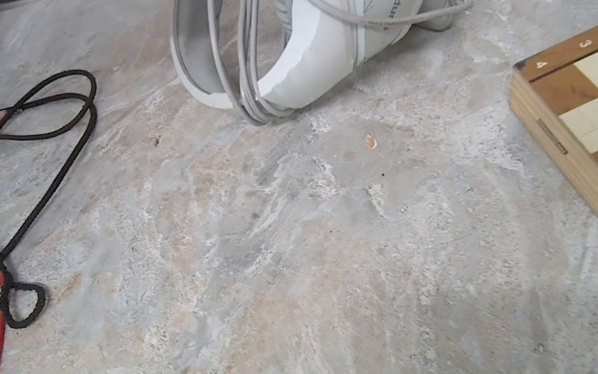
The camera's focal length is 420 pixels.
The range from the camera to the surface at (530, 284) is 19.4 centimeters.
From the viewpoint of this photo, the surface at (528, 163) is 22.8 centimeters away.
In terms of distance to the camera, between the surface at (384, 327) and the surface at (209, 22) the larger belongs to the surface at (209, 22).
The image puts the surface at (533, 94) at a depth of 21.8 centimeters.
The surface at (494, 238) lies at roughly 21.2 centimeters from the camera.
